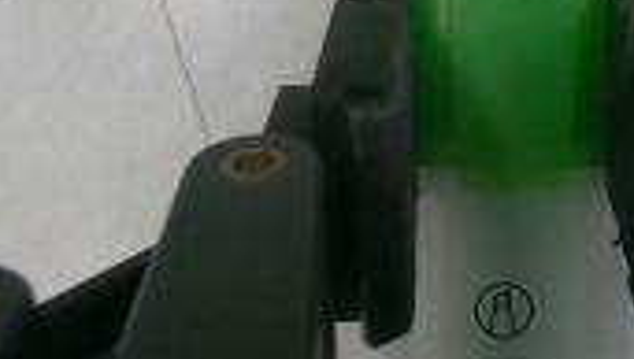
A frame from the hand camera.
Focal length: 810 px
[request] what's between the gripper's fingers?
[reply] a white tube with a see-through green top
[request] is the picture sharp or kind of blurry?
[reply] kind of blurry
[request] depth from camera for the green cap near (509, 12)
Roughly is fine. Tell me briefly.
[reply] From where the picture was taken, the green cap near (509, 12) is about 8 cm away.
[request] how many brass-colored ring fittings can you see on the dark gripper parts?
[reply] just one
